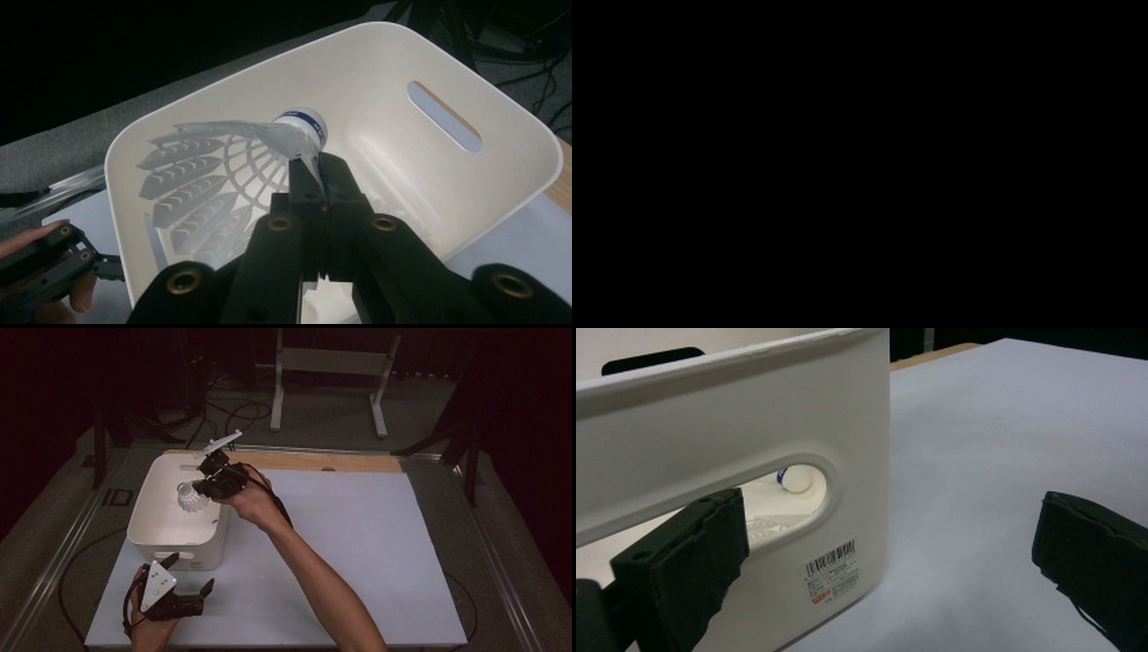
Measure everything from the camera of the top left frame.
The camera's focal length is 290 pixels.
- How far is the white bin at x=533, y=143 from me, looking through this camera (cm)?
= 18.6
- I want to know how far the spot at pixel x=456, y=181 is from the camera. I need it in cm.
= 26.3
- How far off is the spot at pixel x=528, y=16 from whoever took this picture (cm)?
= 117.6
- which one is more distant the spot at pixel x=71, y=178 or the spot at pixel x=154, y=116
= spot at pixel x=71, y=178
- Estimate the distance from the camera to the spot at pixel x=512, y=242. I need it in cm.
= 28.4
